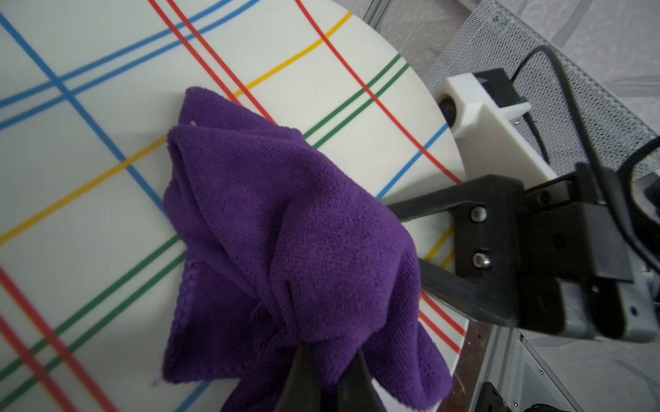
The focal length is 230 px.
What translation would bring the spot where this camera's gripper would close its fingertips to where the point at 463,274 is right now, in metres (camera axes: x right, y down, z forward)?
(0.070, -0.016, 0.025)

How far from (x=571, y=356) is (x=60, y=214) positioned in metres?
0.827

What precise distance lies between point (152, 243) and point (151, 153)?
0.037m

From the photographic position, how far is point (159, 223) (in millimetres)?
92

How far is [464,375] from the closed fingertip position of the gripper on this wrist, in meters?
0.461

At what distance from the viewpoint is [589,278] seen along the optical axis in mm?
91

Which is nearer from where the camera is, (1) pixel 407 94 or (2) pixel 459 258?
(2) pixel 459 258

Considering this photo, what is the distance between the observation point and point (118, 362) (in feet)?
0.261

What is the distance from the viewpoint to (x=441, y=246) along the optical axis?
12.9 cm

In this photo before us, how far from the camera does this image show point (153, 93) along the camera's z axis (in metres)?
0.111

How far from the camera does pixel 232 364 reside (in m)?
0.084

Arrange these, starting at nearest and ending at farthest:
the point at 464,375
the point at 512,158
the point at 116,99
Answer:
the point at 116,99 < the point at 512,158 < the point at 464,375

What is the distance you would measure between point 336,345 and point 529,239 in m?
0.108

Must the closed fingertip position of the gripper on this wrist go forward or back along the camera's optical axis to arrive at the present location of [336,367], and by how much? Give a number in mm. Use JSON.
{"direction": "back", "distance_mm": 35}

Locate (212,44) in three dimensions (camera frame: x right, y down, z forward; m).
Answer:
(-0.064, -0.083, 0.126)

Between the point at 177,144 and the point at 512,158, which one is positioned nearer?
the point at 177,144

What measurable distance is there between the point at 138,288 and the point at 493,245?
0.501 ft

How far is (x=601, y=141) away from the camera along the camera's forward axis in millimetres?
392

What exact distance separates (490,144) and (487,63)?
45.3 centimetres

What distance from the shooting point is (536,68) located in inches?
16.64

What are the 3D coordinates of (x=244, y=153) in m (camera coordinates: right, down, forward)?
(-0.030, -0.017, 0.082)

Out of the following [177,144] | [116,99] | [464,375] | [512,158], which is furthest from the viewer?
[464,375]

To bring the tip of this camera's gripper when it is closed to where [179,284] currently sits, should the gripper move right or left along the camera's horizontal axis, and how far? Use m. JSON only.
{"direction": "left", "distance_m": 0.058}

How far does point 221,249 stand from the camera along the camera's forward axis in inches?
3.41

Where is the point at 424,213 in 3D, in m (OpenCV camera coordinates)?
(0.050, 0.004, 0.120)

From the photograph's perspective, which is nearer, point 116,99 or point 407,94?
point 116,99
